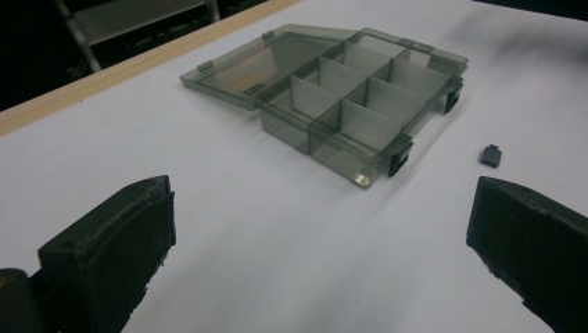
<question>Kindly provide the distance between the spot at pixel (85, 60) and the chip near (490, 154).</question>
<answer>The estimated distance from the chip near (490, 154) to the spot at pixel (85, 60) is 177.9 cm.</answer>
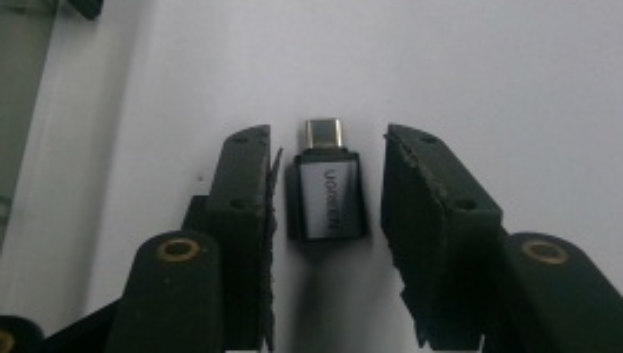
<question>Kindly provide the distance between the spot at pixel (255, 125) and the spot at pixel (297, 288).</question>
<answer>The estimated distance from the spot at pixel (297, 288) to the spot at pixel (255, 125) is 3.8 cm.</answer>
